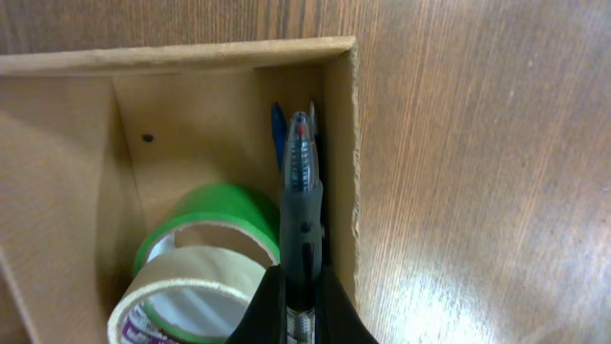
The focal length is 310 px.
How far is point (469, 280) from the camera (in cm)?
24.6
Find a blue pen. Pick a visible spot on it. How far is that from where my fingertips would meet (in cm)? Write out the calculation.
Where the fingertips would meet: pixel (303, 282), depth ≈ 9.5 cm
Blue pen: pixel (279, 120), depth ≈ 19.6 cm
Ahead = object depth - fingertip depth = 19.6 - 9.5 = 10.1 cm
Right of the fingertips ≈ -1.7 cm
Down from the fingertips ≈ -6.6 cm
Straight-line distance = sqrt(ahead^2 + right^2 + down^2) = sqrt(10.1^2 + (-1.7)^2 + (-6.6)^2) = 12.2 cm
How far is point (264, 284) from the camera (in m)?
0.079
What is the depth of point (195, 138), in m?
0.202
